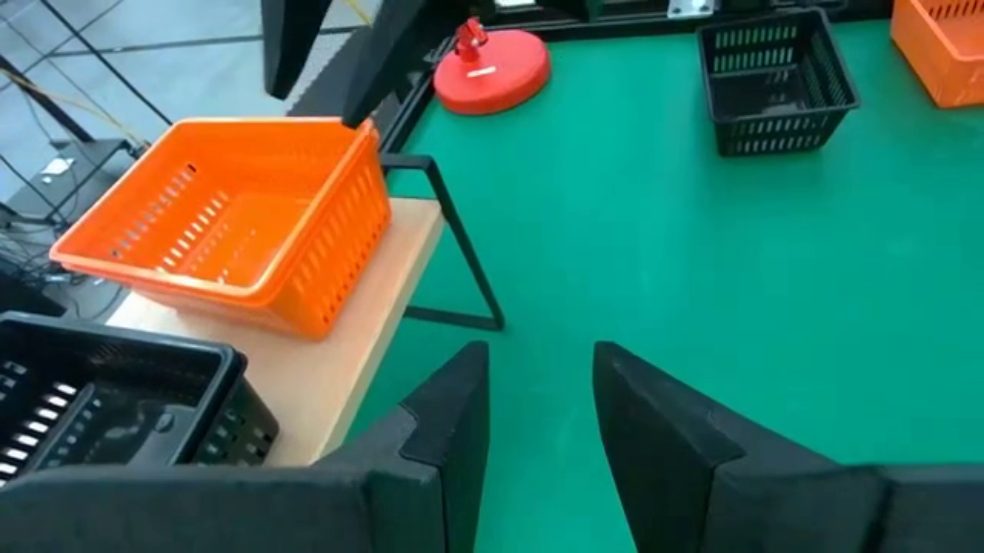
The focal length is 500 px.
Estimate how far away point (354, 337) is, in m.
0.26
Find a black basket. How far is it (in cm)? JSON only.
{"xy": [777, 79], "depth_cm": 52.2}
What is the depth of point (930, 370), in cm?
32.2
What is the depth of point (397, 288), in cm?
27.6
